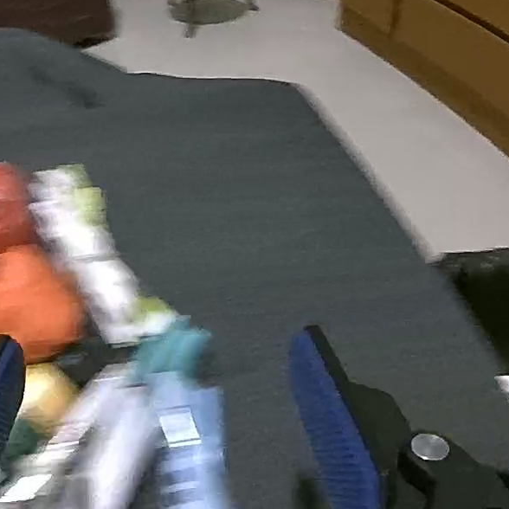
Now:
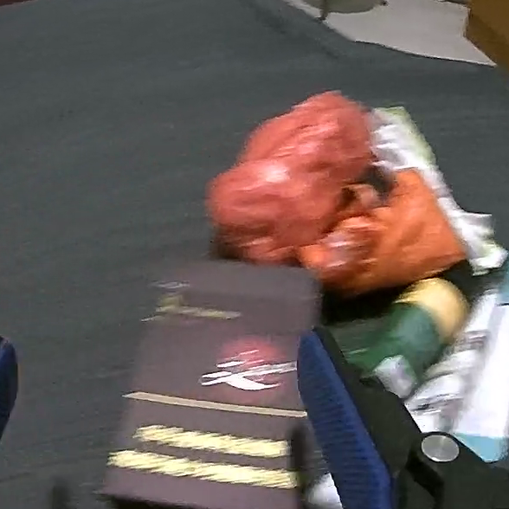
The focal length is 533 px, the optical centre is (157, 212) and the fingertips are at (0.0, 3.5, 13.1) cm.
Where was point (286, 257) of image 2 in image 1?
out of view
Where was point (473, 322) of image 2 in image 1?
[78, 410]
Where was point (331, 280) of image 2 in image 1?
out of view
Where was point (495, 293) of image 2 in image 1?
[118, 374]
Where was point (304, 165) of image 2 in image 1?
out of view
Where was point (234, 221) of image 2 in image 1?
out of view
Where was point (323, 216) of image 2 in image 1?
out of view
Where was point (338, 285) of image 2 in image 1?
out of view
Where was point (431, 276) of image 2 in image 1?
[34, 362]
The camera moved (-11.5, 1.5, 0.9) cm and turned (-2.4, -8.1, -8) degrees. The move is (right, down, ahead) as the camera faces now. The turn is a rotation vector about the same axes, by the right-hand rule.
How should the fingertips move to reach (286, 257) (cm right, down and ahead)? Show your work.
In image 1: out of view, so can't triangulate
Depth ≈ 17.9 cm
Right of the camera = (x - centre x) × depth / focal length = (286 - 157) × 17.9 / 533 = 4.3 cm
Down from the camera = (y - centre y) × depth / focal length = (257 - 212) × 17.9 / 533 = 1.5 cm
Offset = (right, down, depth) - fingertips = (4.3, 1.5, 17.9) - (0.0, 3.5, 13.1) = (4.3, -2.0, 4.8) cm
Would the fingertips close on that exact spot? no
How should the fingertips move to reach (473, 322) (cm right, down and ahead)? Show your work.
In image 1: (78, 410)
Lens distortion: too large to triangulate
Depth ≈ 15.2 cm
Right of the camera ≈ 10.5 cm
Down from the camera ≈ 3.7 cm
Offset = (right, down, depth) - fingertips = (10.5, 3.7, 15.2) - (0.0, 3.5, 13.1) = (10.5, 0.2, 2.1) cm
Would the fingertips close on that exact spot? no
